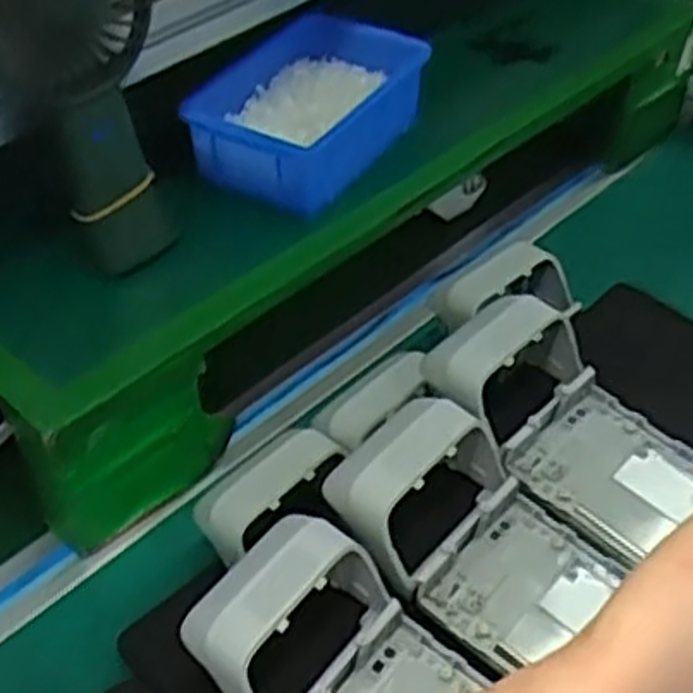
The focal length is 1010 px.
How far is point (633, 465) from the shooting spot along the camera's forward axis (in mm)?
535

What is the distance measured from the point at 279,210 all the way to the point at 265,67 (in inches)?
3.84

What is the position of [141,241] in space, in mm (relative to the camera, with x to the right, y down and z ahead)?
(-108, -55, 530)

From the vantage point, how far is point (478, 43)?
70.3 centimetres

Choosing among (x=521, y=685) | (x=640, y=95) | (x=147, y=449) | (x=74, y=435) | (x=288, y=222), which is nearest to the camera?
(x=521, y=685)

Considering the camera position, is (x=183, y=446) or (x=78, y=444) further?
(x=183, y=446)

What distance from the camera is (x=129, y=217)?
0.522 metres

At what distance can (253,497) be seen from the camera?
1.641 ft

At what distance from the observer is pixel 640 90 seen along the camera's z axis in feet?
2.368

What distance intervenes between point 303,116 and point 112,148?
0.140 metres

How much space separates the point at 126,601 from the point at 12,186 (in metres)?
0.225

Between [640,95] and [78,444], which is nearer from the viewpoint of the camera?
[78,444]

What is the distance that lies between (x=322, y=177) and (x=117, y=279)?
0.124 m

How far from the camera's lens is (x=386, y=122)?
24.51 inches

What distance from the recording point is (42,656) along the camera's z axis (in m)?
0.508

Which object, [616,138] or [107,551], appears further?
[616,138]

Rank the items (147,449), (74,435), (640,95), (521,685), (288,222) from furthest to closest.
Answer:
(640,95), (288,222), (147,449), (74,435), (521,685)

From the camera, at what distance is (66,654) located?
508 mm

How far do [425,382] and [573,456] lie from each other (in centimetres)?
8.6

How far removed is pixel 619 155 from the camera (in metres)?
0.784

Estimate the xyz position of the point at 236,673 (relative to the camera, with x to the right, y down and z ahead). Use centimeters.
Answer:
(-4.5, 13.4, 41.5)

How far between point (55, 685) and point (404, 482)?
0.651ft

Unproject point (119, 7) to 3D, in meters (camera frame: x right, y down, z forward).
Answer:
(-0.113, -0.168, 0.496)
